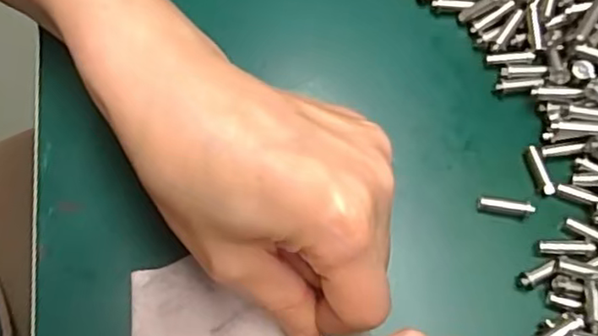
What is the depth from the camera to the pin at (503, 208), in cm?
24.8
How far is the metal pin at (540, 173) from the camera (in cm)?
25.3
